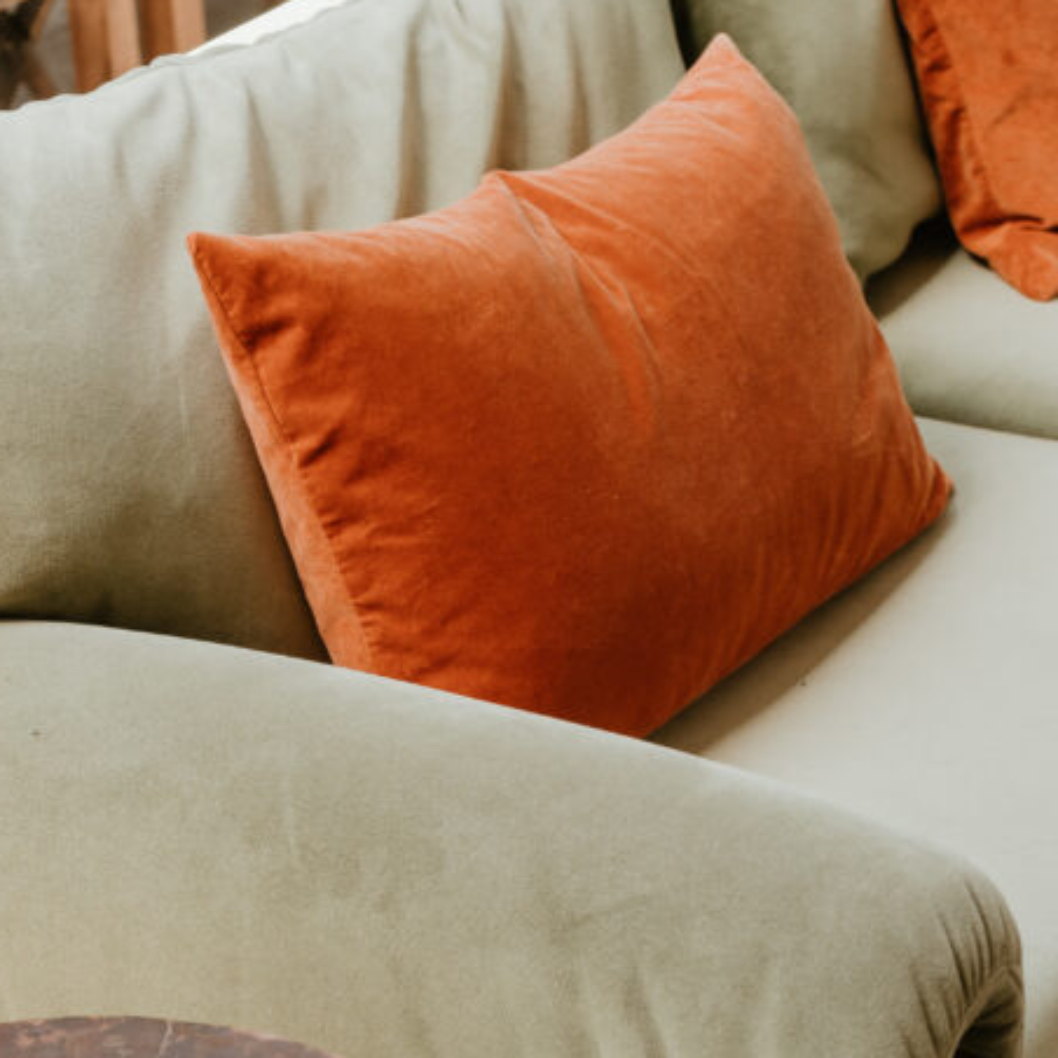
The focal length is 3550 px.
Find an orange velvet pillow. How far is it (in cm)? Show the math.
Location: (579, 413)
Opposite edges: (270, 476), (881, 354)
Apparent span = √((881 - 270)² + (476 - 354)²) = 623 px
True span ≈ 42.9 cm
Distance = focal length × true span / apparent span = 3550 × 42.9 / 623 = 244.5 cm
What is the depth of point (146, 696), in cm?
219.4
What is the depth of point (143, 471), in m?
2.303
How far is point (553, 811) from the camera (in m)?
2.095
